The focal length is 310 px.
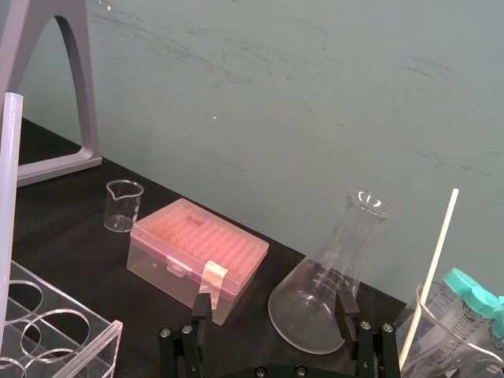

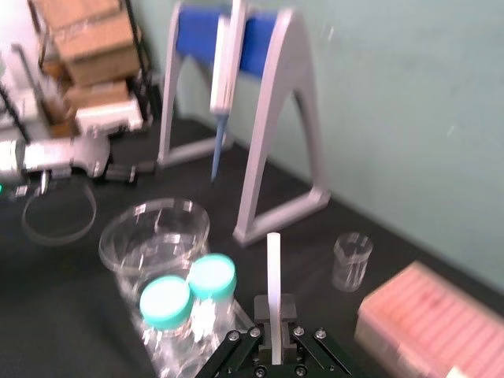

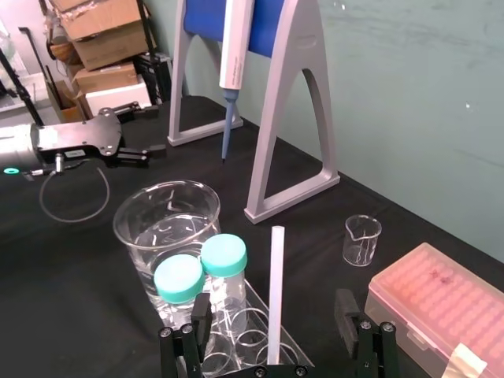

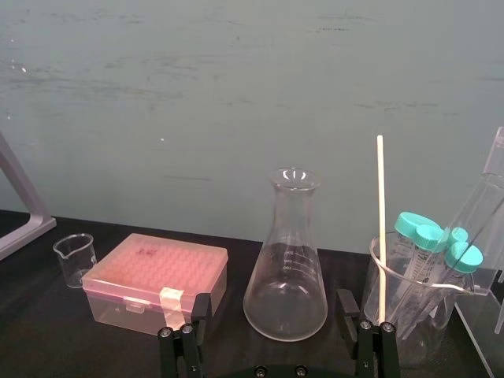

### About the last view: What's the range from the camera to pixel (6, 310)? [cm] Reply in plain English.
About 30.8 centimeters.

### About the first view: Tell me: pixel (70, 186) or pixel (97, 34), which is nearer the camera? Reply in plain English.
Pixel (70, 186) is closest.

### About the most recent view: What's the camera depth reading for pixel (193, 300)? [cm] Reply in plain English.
Around 25.7 centimeters.

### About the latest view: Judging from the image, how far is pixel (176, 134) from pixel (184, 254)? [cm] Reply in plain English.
Looks like 40.8 centimeters.

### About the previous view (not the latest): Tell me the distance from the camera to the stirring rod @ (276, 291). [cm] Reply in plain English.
Estimated at 17.9 centimeters.

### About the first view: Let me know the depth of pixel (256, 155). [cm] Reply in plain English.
Pixel (256, 155) sits about 67.9 centimeters away.

